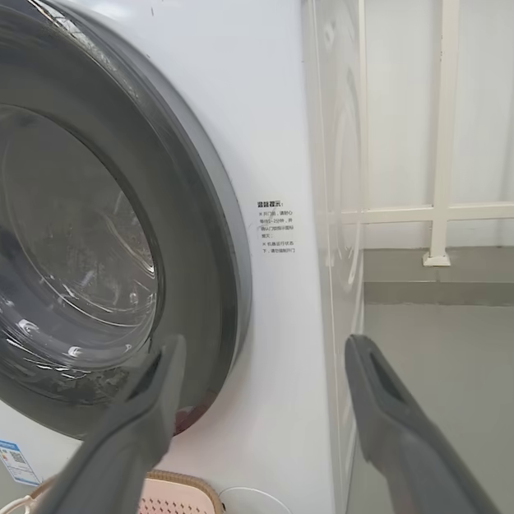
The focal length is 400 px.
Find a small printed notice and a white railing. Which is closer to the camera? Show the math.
Small printed notice: pixel (272, 212), depth ~ 32.5 cm
White railing: pixel (444, 212), depth ~ 95.9 cm
Depths: 32.5 < 95.9
Answer: small printed notice
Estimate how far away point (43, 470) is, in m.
0.615
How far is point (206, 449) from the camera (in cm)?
46.6
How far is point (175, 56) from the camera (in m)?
0.299
